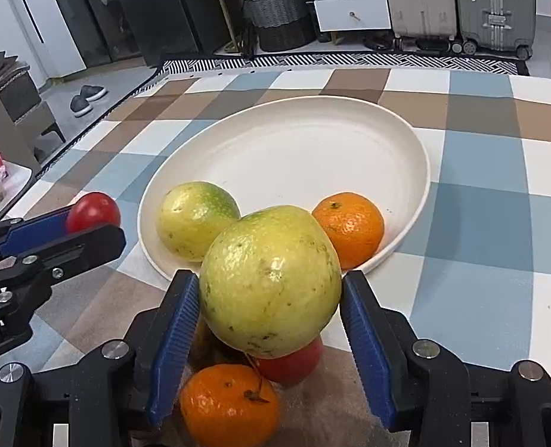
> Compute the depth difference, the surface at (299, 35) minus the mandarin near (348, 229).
Approximately 71.9 inches
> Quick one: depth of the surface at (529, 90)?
Approximately 12.0 inches
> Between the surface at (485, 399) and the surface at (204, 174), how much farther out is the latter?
Approximately 9.8 inches
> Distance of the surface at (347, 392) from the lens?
Approximately 6.7 inches
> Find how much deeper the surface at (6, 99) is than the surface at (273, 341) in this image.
Approximately 51.2 inches
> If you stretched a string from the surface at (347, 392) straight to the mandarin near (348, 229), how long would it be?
Approximately 3.5 inches
